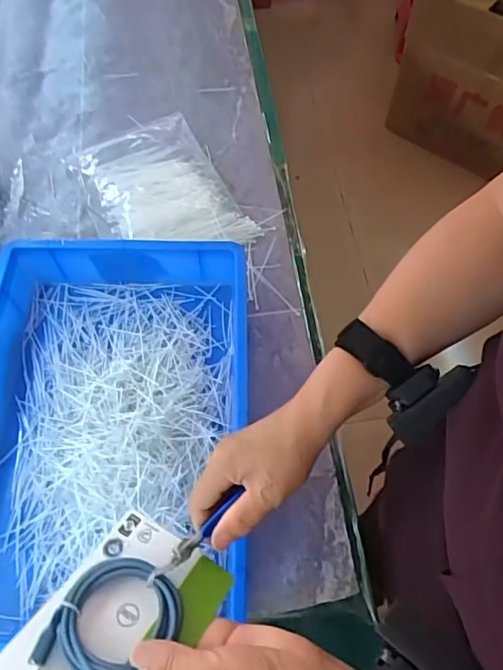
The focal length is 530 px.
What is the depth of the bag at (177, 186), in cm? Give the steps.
Edge pixels: (159, 118), (248, 244)
Physical span ~ 21.9 cm
Span in pixels = sqrt((248 - 159)**2 + (244 - 118)**2) = 154 px
Depth = focal length * physical span / span in pixels = 530 * 21.9 / 154 = 75.4 cm
